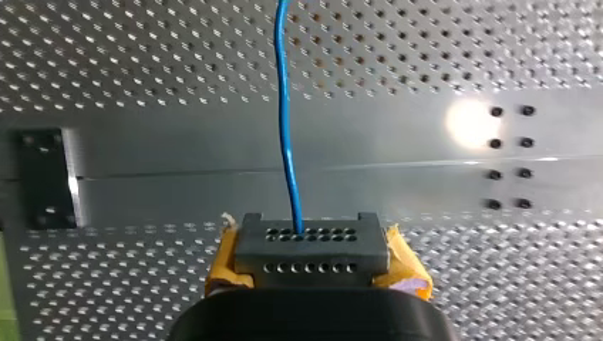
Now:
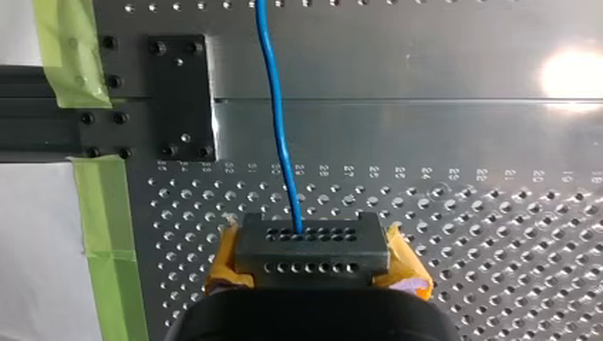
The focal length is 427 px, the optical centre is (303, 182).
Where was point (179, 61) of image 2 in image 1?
[43, 150]
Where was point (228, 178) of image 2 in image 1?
[91, 240]
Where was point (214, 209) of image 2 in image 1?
[80, 268]
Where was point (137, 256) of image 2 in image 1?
[17, 314]
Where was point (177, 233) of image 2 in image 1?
[50, 291]
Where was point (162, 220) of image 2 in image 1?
[36, 281]
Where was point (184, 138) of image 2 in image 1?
[49, 210]
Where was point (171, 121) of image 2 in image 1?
[38, 197]
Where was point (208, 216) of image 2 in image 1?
[77, 274]
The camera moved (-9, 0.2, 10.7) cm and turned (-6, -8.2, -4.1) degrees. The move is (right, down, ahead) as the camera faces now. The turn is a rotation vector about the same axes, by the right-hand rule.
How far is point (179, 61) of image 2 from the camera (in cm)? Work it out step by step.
Match in image 1: (43, 150)
Lens distortion: small
With the camera's turn undone = (43, 150) rotated by (6, 8.2, 4.1) degrees = (122, 93)
Parallax in x = 122 − 179 = -57 px
Pixels from centre = 122 − 303 = -181 px
Depth = (focal length × move right − pixels from centre × move ahead) / parallax = (427 × (-9) − (-181) × 10.7) / (-57) = (-3843 − (-1936.7)) / (-57) = -1906.3 / (-57) = 33.4 cm
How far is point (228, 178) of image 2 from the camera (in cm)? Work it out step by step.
Match in image 1: (91, 240)
Lens distortion: small
With the camera's turn undone = (91, 240) rotated by (6, 8.2, 4.1) degrees = (162, 181)
Parallax in x = 162 − 228 = -66 px
Pixels from centre = 162 − 303 = -141 px
Depth = (focal length × move right − pixels from centre × move ahead) / parallax = (427 × (-9) − (-141) × 10.7) / (-66) = (-3843 − (-1508.7)) / (-66) = -2334.3 / (-66) = 35.4 cm
